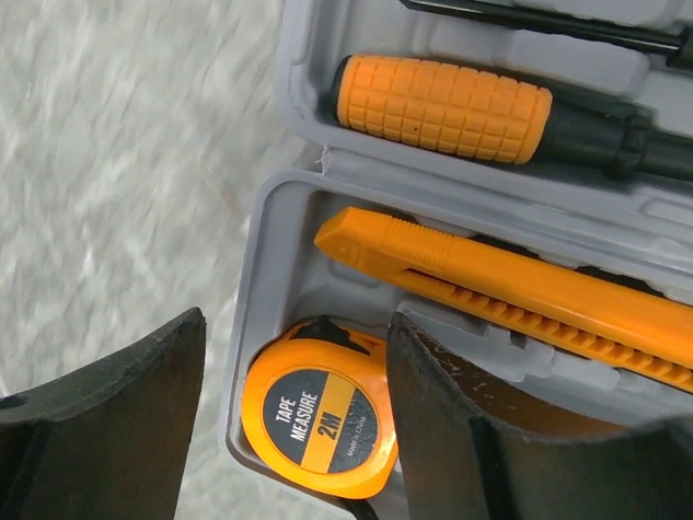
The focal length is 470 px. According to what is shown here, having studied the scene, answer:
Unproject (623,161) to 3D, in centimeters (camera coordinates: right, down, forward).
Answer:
(6.6, -2.4, 11.7)

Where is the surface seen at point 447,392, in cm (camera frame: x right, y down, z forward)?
(1.8, 2.4, 8.6)

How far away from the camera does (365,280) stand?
15.5cm

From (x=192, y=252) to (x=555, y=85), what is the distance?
134 mm

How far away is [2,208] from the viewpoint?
20.1 centimetres

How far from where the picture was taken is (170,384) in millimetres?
108

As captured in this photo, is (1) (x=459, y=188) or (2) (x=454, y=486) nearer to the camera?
(2) (x=454, y=486)

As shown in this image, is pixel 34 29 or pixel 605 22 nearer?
pixel 605 22

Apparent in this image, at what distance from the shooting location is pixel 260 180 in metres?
0.165

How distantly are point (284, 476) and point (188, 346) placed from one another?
84mm

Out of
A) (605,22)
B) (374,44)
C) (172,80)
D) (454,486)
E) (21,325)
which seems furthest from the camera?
(21,325)

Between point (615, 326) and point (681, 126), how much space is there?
5.1 centimetres

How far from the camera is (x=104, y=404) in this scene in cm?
7.4

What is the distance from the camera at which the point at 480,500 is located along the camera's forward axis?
67 millimetres

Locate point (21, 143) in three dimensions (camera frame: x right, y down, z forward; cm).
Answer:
(-13.6, -4.8, 18.7)

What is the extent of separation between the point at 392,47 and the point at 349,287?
2.92 inches

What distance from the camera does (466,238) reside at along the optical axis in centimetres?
13.2

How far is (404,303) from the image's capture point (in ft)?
0.493

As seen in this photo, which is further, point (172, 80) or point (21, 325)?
point (21, 325)

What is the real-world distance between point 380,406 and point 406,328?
3.9 centimetres

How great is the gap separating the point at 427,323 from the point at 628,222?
0.059 m

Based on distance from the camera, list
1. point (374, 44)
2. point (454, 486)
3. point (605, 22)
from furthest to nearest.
point (374, 44), point (605, 22), point (454, 486)

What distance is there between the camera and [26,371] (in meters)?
0.232
